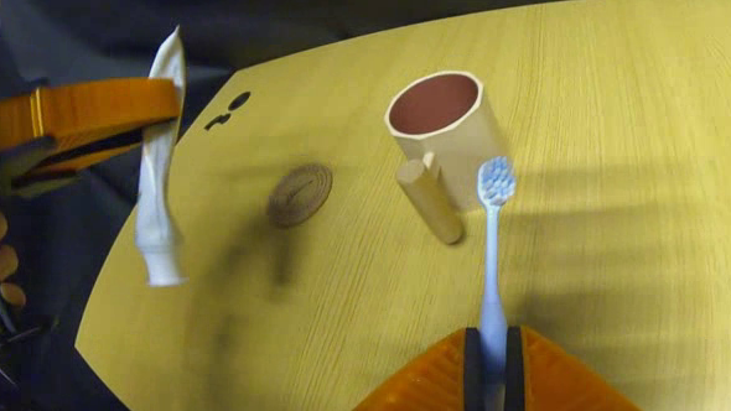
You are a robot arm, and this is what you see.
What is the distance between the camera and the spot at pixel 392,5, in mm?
The camera is 541 mm from the spot at pixel 392,5.
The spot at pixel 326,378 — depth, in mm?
I'd estimate 300 mm.
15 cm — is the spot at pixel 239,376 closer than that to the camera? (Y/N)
N.
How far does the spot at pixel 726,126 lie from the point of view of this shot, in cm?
Close to 21.9 cm.
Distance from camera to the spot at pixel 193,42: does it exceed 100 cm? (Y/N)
N.
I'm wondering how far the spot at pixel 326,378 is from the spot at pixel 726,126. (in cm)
About 40.9 cm apart.
